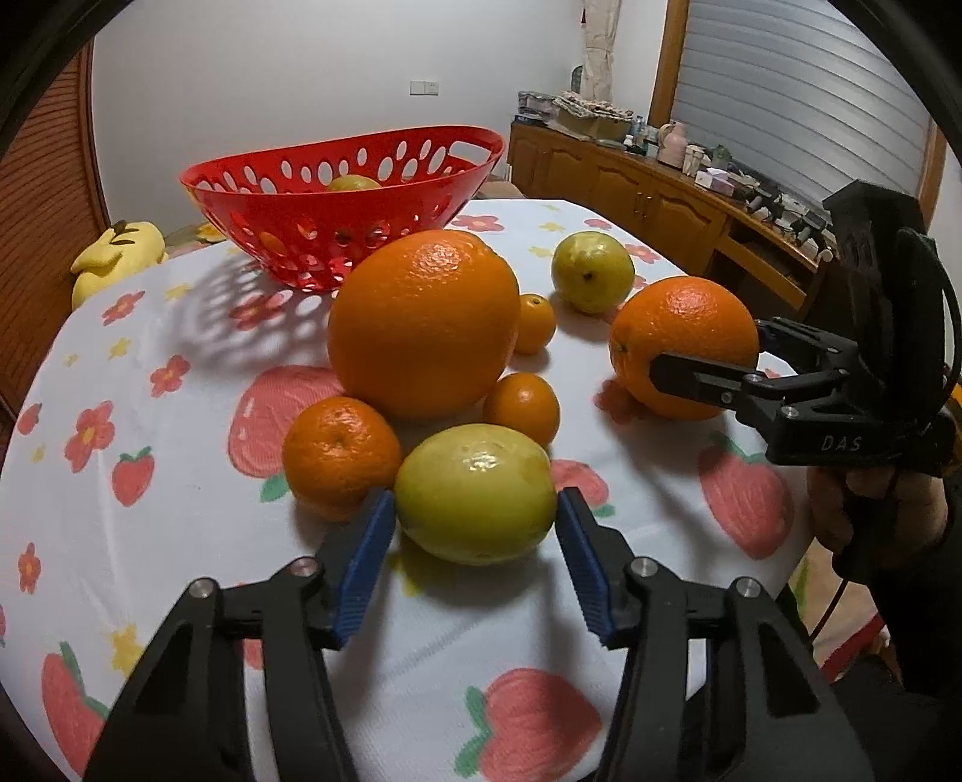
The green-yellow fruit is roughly 2.0 inches across.
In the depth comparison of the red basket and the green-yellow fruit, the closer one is the green-yellow fruit.
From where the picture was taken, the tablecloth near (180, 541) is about 4.4 inches away.
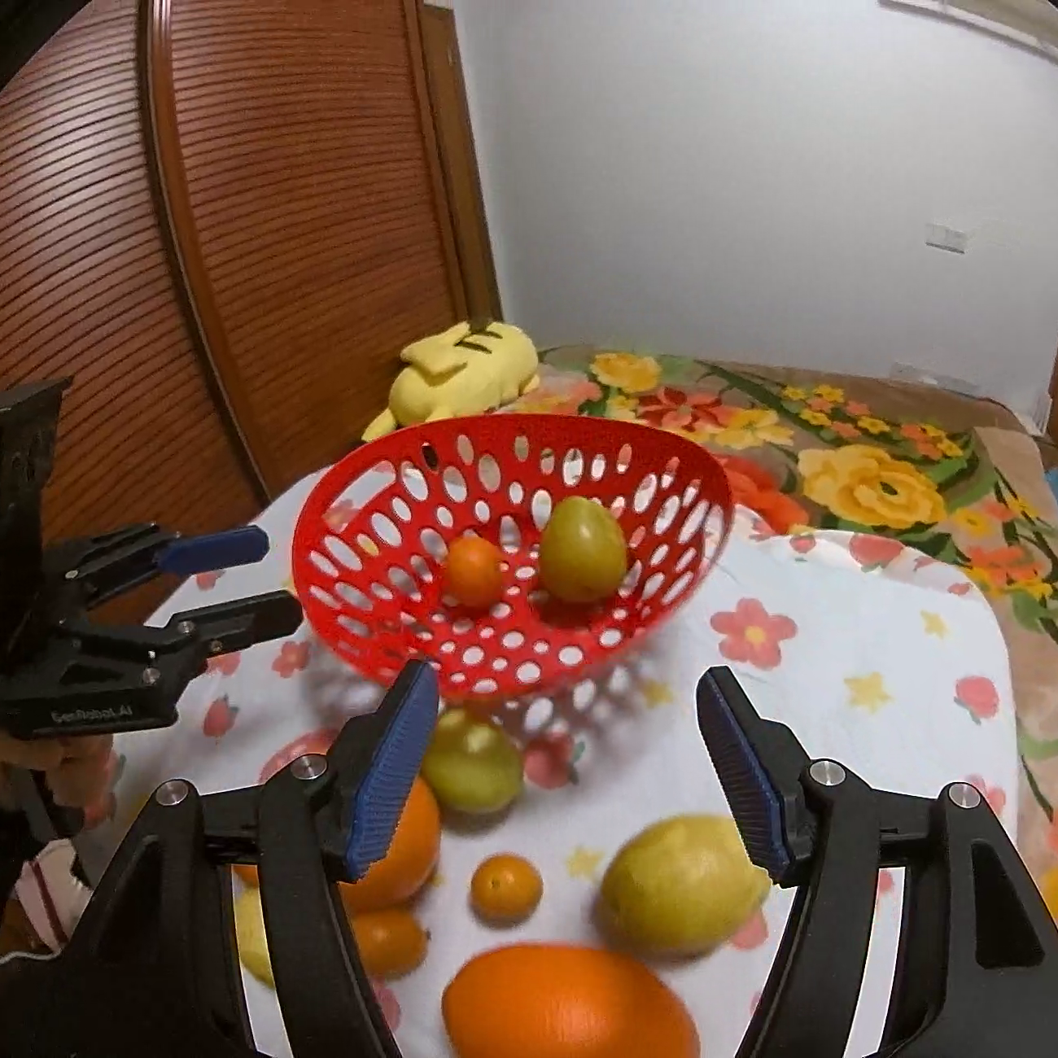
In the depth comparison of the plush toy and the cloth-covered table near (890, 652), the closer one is the cloth-covered table.
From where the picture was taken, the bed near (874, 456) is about 35.3 inches away.
